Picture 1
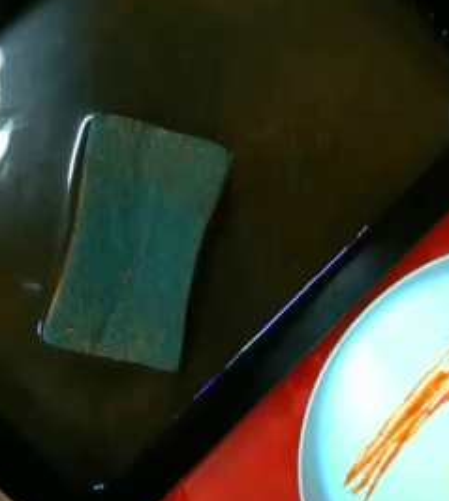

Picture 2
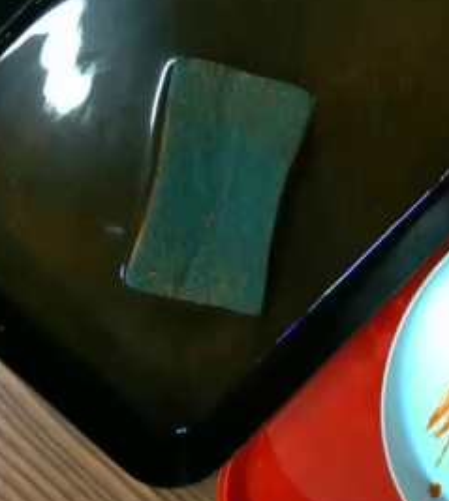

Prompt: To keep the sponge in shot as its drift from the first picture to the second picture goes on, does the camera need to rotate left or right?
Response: Right

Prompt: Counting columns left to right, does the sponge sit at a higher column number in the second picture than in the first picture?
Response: Yes

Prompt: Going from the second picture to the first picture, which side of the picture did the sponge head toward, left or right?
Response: Left

